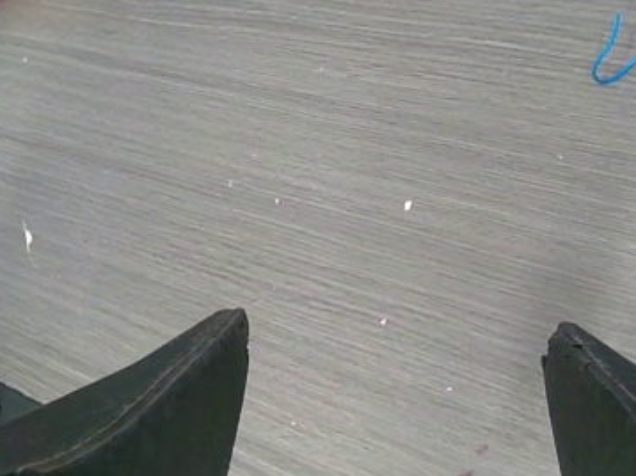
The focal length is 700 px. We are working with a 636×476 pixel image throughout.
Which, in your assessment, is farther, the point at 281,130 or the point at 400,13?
the point at 281,130

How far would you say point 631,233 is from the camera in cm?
30.8

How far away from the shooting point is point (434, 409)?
0.346m

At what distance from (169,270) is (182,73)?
0.403ft

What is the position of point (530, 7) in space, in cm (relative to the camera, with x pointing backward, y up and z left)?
(-34.2, 11.6, -10.7)

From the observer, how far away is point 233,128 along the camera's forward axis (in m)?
0.424

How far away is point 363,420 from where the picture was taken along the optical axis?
14.35 inches

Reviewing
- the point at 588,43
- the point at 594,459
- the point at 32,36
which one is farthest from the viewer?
the point at 32,36

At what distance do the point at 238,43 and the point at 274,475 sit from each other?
0.252m

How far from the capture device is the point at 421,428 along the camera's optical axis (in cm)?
34.8

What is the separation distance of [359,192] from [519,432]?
0.150 metres

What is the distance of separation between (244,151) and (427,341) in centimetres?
15.8

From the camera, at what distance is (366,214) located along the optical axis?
1.231 feet

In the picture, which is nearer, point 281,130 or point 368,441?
point 368,441

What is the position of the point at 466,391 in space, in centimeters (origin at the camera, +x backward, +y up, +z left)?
(-33.9, -7.6, -7.4)

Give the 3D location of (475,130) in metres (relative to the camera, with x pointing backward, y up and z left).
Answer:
(-0.350, 0.055, -0.080)

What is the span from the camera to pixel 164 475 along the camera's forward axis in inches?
4.13

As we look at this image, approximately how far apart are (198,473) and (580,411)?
6.6 centimetres

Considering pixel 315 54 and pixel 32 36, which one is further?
pixel 32 36

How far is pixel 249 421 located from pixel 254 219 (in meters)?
0.115

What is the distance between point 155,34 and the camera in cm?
46.1

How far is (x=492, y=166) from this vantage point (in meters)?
0.343

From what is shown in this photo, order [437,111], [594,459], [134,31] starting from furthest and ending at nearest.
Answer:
[134,31]
[437,111]
[594,459]
